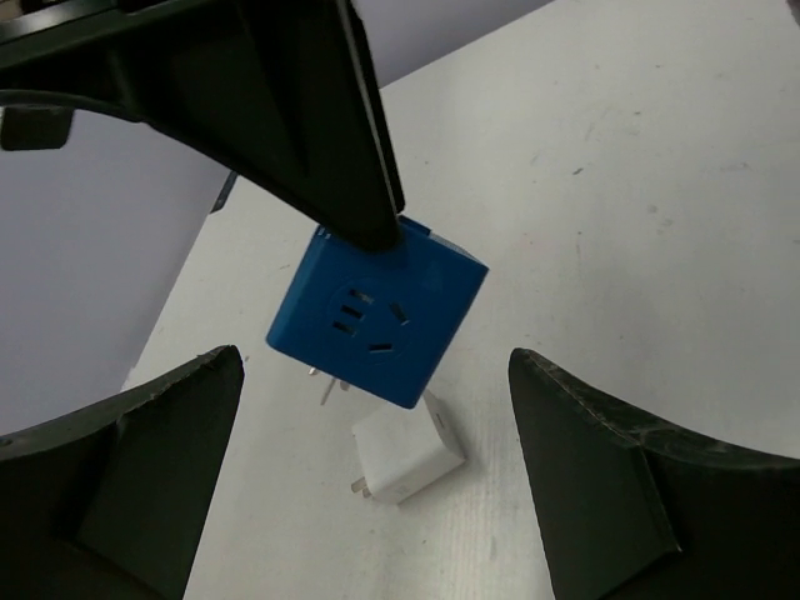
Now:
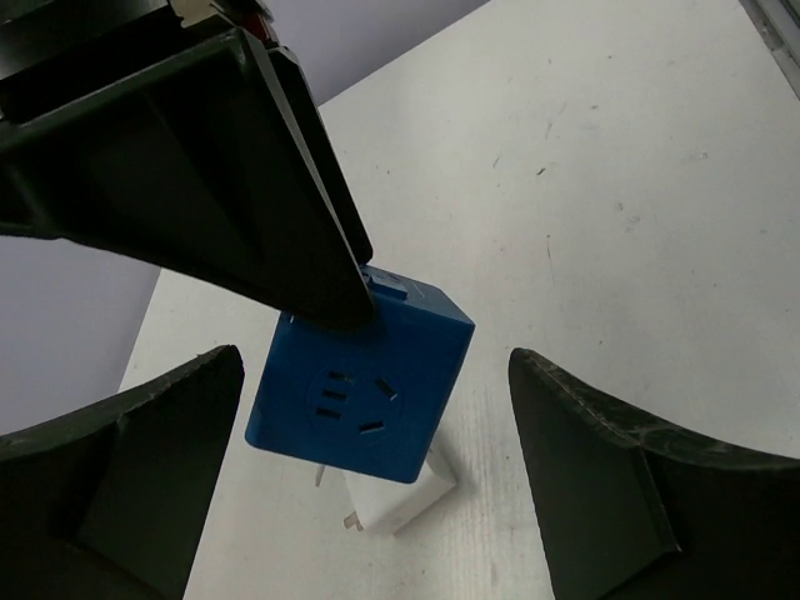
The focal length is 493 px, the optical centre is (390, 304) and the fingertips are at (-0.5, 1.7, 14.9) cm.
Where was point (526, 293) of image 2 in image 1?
[552, 285]
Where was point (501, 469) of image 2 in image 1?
[511, 450]
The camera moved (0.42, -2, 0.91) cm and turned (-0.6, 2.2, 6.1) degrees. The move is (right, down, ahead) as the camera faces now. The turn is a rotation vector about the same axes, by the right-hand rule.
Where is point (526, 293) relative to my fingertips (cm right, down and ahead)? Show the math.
In image 1: (552, 285)
Lens distortion: small
Corrected for the turn = (552, 285) rotated by (0.6, -2.2, -6.1) degrees = (528, 264)
Shift in y = 264 - 293 = -29 px
Pixels from centre = 264 - 304 = -40 px
Depth = (focal length * move down - pixels from centre * move ahead) / shift = (493 * (-2) - (-40) * 0.91) / (-29) = (-986 - (-36.4)) / (-29) = -949.6 / (-29) = 32.7 cm
Right of the camera = (x - centre x) * depth / focal length = (526 - 390) * 32.7 / 493 = 9.0 cm
Down from the camera = (y - centre y) * depth / focal length = (293 - 304) * 32.7 / 493 = -0.7 cm
From the fingertips = (right, down, depth) - fingertips = (9.0, -0.7, 32.7) - (-0.5, 1.7, 14.9) = (9.5, -2.4, 17.8) cm
Between the fingers? no
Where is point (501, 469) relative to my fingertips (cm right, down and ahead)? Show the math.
In image 1: (511, 450)
Lens distortion: small
Corrected for the turn = (511, 450) rotated by (0.6, -2.2, -6.1) degrees = (505, 431)
Shift in y = 431 - 469 = -38 px
Pixels from centre = 431 - 304 = 127 px
Depth = (focal length * move down - pixels from centre * move ahead) / shift = (493 * (-2) - 127 * 0.91) / (-38) = (-986 - 115.57) / (-38) = -1101.57 / (-38) = 29.0 cm
Right of the camera = (x - centre x) * depth / focal length = (501 - 390) * 29.0 / 493 = 6.5 cm
Down from the camera = (y - centre y) * depth / focal length = (469 - 304) * 29.0 / 493 = 9.7 cm
From the fingertips = (right, down, depth) - fingertips = (6.5, 9.7, 29.0) - (-0.5, 1.7, 14.9) = (7.0, 8.0, 14.1) cm
Between the fingers? no
